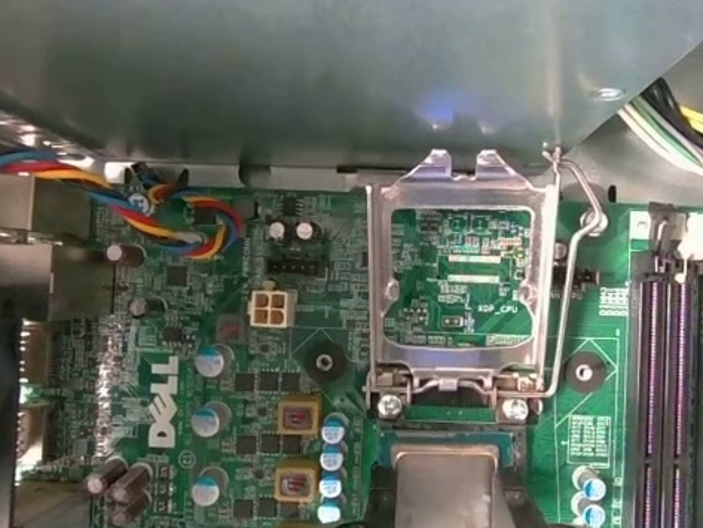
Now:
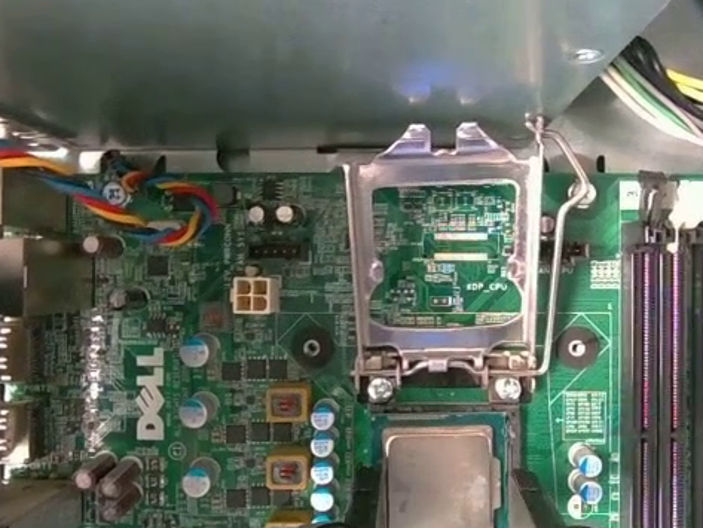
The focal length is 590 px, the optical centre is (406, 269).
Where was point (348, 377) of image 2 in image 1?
[359, 392]
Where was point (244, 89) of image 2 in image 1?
[276, 111]
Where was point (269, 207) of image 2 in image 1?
[289, 223]
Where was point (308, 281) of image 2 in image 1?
[323, 297]
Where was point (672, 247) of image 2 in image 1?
[680, 277]
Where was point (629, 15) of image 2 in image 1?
[651, 59]
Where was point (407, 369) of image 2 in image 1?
[418, 387]
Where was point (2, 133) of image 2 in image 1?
[32, 141]
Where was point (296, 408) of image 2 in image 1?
[307, 421]
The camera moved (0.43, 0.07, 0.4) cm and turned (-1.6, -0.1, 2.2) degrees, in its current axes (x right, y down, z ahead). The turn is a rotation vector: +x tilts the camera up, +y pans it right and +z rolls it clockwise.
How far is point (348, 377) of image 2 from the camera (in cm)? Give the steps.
Match in image 1: (359, 392)
Lens distortion: small
Corrected for the turn = (359, 392) rotated by (1.6, 0.1, -2.2) degrees = (365, 377)
Shift in x = 365 − 348 = 17 px
Pixels from centre = 365 − 406 = -41 px
Depth = (focal length × move right − pixels from centre × move ahead) ÷ shift = (590 × 0.43 − (-41) × 0.4) ÷ 17 = (253.7 − (-16.4)) ÷ 17 = 270.1 ÷ 17 = 15.9 cm
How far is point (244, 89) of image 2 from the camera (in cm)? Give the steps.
Match in image 1: (276, 111)
Lens distortion: small
Corrected for the turn = (276, 111) rotated by (1.6, 0.1, -2.2) degrees = (270, 98)
Shift in x = 270 − 244 = 26 px
Pixels from centre = 270 − 406 = -136 px
Depth = (focal length × move right − pixels from centre × move ahead) ÷ shift = (590 × 0.43 − (-136) × 0.4) ÷ 26 = (253.7 − (-54.4)) ÷ 26 = 308.1 ÷ 26 = 11.9 cm
